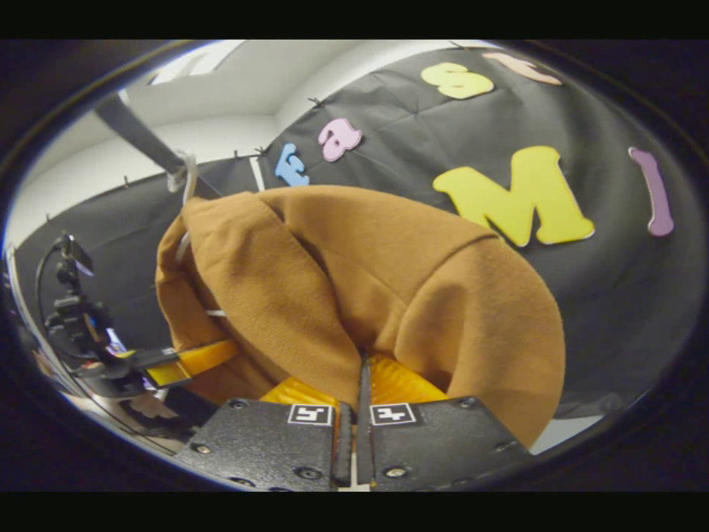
Input: What's the distance from my viewpoint to the spot at pixel (439, 152)? A rough figure will do.
Output: 19 inches
Input: What's the distance from my viewpoint to the spot at pixel (321, 155)? A rough figure will do.
Output: 28 inches
Input: What's the distance from my viewpoint to the spot at pixel (466, 152)? A rough figure will do.
Output: 17 inches
Input: What's the distance from my viewpoint to the spot at pixel (309, 125)? A rough figure will do.
Output: 26 inches
Input: What's the distance from my viewpoint to the spot at pixel (432, 159)? A rough figure will do.
Output: 20 inches
Input: What's the distance from my viewpoint to the spot at pixel (425, 165)? A rough figure will do.
Output: 21 inches
Input: Range to the spot at pixel (238, 411)? A rough figure will do.
Output: 2 inches
